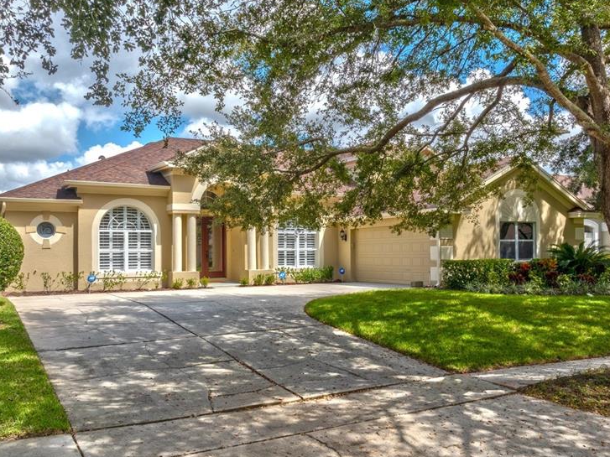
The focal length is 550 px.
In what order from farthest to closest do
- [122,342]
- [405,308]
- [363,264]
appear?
1. [363,264]
2. [405,308]
3. [122,342]

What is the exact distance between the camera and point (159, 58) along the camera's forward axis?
708cm

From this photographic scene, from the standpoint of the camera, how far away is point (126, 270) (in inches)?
762

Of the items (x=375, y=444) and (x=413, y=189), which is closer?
(x=375, y=444)

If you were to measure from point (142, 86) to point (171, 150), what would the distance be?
1551 centimetres

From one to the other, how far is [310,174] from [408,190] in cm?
196

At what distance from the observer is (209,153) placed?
1014 cm

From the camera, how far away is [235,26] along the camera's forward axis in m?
7.67

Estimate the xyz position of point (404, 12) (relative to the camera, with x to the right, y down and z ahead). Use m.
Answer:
(1.39, -3.01, 7.65)

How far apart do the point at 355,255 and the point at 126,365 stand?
51.5 feet

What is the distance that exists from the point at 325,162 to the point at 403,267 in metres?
11.1

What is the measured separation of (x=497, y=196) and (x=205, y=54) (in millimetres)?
12277

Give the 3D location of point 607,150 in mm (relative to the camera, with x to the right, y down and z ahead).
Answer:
(3857, -997, 6848)

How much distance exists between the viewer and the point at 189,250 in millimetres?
19927

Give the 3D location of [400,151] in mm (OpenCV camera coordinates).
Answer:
(1888, -1519, 10760)

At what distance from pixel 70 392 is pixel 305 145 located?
18.4 feet

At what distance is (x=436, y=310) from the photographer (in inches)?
445

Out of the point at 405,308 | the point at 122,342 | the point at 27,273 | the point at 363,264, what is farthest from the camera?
the point at 363,264

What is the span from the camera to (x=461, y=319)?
10.5 m

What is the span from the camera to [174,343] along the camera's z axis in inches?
368

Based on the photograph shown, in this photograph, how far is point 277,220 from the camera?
10.8m

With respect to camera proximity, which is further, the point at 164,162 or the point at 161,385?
the point at 164,162

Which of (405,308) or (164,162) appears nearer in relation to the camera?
(405,308)
